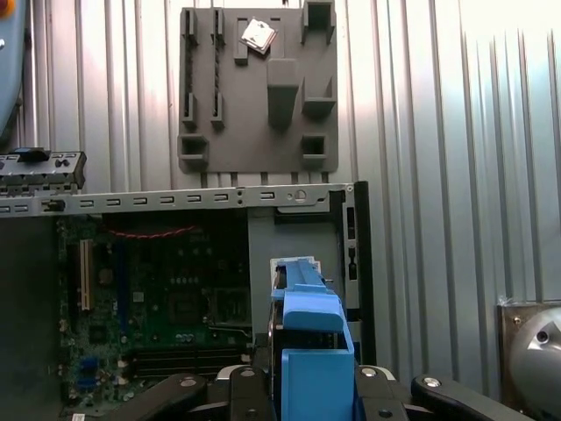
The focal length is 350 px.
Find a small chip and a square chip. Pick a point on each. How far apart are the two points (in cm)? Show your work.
Small chip: at (258, 35), depth ≈ 44.3 cm
Square chip: at (98, 331), depth ≈ 42.9 cm
Gap in the image plane ≈ 42.5 cm
Depth gap = 44.3 - 42.9 = 1.4 cm
Total distance = √(gap in the image plane² + depth gap²) = √(42.5² + 1.4²) = 42.5 cm
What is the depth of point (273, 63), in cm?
31.5
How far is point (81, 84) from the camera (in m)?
0.459
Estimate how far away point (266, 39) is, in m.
0.443
